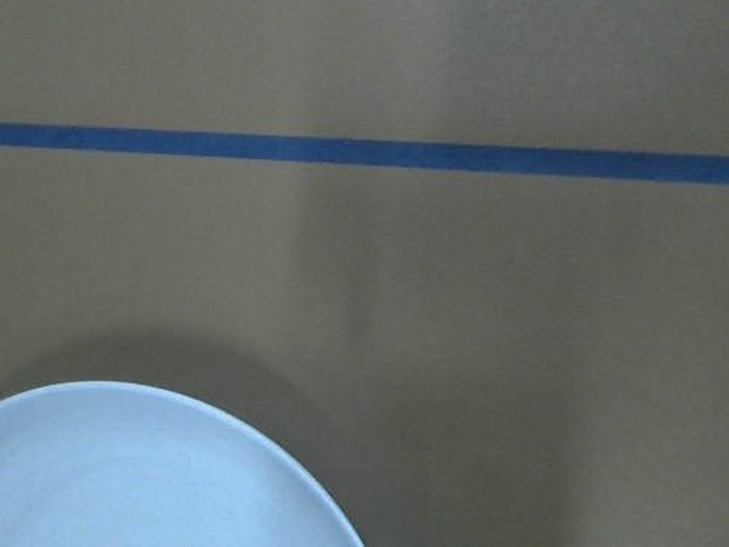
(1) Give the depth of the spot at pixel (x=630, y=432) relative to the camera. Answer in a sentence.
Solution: Looking through the camera, the spot at pixel (x=630, y=432) is about 24.8 cm away.
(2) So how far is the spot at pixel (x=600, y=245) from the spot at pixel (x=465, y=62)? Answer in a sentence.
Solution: A straight line from the spot at pixel (x=600, y=245) to the spot at pixel (x=465, y=62) would be 8.5 cm long.
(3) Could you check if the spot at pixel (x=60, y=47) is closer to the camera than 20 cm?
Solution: No.
